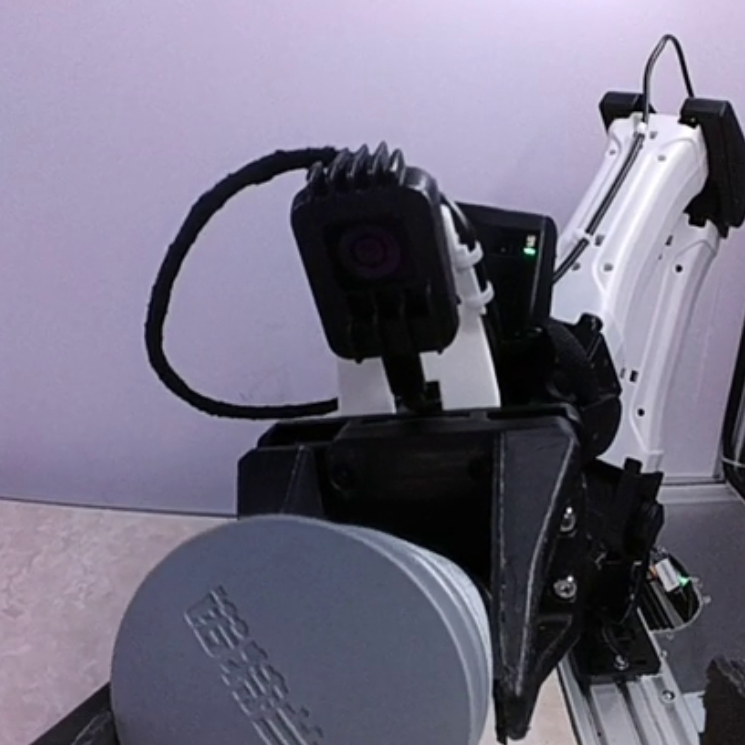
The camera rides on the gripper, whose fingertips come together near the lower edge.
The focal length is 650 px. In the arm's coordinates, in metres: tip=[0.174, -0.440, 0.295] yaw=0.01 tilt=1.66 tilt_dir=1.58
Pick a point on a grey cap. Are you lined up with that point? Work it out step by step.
Grey cap: at (302, 682)
Going straight down, the gripper lands at: (432, 709)
Gap right in the picture ≈ -0.017 m
Gap up in the picture ≈ -0.015 m (measured in the arm's xy plane; from this camera angle, the point appears above the landing spot)
Picture right, in the arm's axes = (cos(yaw), sin(yaw)) = (cos(0.01), sin(0.01)) = (1.000, 0.010)
Picture up, in the arm's axes = (-sin(yaw), cos(yaw)) = (-0.010, 1.000)
Move = gap right × picture right + gap up × picture up = -0.017 × (1.000, 0.010) + (-0.015) × (-0.010, 1.000) = (-0.017, -0.015) m
Goal = tip + move = (0.174, -0.440) + (-0.017, -0.015) = (0.157, -0.455) m
Distance to move = √((-0.017)² + (-0.015)²) = 0.023 m
Lined up (within 0.02 m)? 0.023 ≥ 0.02, so no
